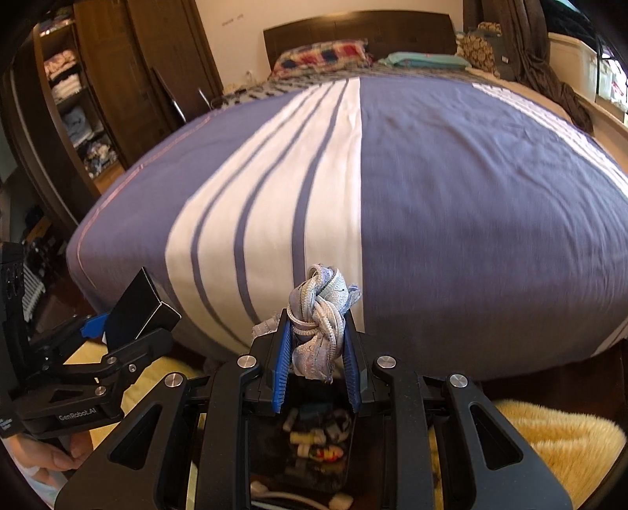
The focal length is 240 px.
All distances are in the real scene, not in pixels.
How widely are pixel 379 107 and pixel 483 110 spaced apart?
24.0cm

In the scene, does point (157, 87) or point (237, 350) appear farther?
point (157, 87)

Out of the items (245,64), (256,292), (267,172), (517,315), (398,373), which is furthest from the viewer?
(245,64)

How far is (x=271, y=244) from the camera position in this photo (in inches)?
7.42

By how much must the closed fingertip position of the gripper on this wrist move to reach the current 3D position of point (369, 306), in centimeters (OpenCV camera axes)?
(3.9, -0.2, 4.1)

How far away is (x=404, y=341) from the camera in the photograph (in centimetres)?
17.4

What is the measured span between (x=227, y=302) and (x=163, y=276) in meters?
0.09

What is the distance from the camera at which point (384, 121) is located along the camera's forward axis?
1.008 ft

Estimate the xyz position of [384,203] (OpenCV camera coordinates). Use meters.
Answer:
(0.054, -0.042, 0.176)

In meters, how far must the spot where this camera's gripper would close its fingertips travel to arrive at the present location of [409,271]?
0.08

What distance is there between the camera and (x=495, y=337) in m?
0.14

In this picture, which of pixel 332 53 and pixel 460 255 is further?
pixel 332 53

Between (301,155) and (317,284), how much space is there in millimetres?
210

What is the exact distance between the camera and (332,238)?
6.92 inches

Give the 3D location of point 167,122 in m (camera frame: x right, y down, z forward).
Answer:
(-1.056, -0.979, 1.306)

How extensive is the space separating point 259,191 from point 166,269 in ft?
0.43

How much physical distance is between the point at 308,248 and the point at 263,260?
39 millimetres

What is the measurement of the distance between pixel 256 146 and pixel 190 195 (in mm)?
136

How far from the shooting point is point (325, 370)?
10.1 cm

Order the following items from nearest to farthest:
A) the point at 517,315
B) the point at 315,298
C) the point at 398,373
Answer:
1. the point at 398,373
2. the point at 315,298
3. the point at 517,315

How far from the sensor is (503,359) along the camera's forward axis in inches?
5.71

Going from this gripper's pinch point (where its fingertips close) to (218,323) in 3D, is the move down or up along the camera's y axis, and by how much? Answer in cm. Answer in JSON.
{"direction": "down", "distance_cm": 3.4}

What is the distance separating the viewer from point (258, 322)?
21.5 cm

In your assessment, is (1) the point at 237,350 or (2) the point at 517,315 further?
(1) the point at 237,350

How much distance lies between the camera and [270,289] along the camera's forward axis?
19.2 cm

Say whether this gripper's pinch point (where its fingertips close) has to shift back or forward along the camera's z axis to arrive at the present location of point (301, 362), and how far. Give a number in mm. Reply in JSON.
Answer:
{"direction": "back", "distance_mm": 27}

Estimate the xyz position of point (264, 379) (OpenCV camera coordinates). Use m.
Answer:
(-0.016, 0.039, 0.071)
